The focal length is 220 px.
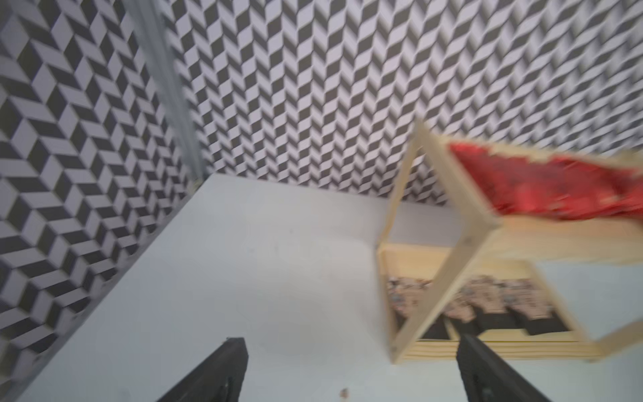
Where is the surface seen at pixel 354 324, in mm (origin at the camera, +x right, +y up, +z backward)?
(22, -151, -329)

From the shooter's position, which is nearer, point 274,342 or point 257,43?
point 274,342

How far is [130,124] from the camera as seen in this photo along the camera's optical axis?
36.7 cm

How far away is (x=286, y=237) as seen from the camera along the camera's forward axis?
43.1cm

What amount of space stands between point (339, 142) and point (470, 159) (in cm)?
32.2

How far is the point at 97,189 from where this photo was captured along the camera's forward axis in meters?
0.322

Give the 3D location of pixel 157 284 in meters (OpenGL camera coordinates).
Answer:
(-0.279, -0.101, -0.342)

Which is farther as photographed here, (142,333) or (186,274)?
(186,274)

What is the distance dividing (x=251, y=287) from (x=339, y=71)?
0.388 m

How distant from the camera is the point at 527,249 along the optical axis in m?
0.176

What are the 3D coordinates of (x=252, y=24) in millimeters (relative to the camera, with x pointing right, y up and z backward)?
(-148, 301, -378)

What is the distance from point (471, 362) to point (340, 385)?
24.2cm

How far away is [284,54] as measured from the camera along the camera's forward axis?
402mm

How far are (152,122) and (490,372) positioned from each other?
21.96 inches

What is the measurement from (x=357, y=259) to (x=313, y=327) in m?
0.141

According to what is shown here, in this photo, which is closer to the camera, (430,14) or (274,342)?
(274,342)

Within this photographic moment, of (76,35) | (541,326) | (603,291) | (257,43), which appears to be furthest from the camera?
(603,291)

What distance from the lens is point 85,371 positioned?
26.0 cm

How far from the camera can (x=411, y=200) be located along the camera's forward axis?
0.599 metres

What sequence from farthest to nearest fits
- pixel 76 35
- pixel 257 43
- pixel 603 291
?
pixel 603 291
pixel 257 43
pixel 76 35

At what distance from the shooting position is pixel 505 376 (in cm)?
7.0

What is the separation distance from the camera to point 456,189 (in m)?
0.191

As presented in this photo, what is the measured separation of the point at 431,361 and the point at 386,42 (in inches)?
18.69
